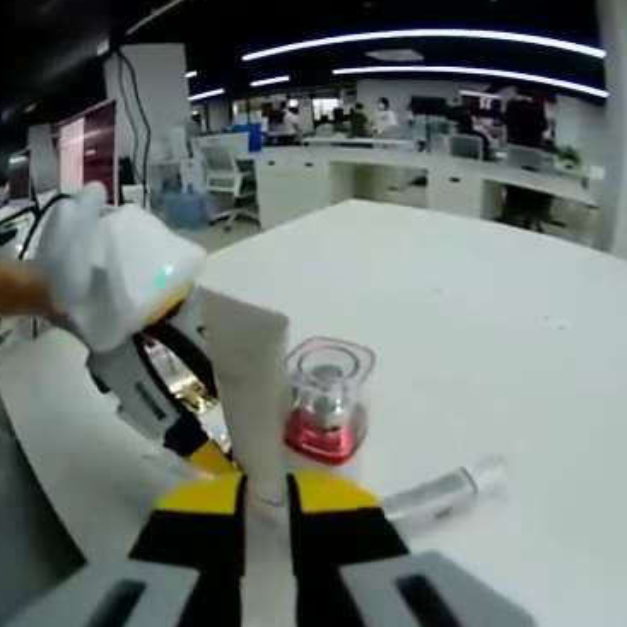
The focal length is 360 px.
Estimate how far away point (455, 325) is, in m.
0.462
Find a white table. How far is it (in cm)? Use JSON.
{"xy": [549, 351], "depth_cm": 38.1}
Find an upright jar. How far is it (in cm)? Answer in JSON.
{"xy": [327, 402], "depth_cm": 16.0}
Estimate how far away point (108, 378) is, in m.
0.192
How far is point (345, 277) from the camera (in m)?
0.625
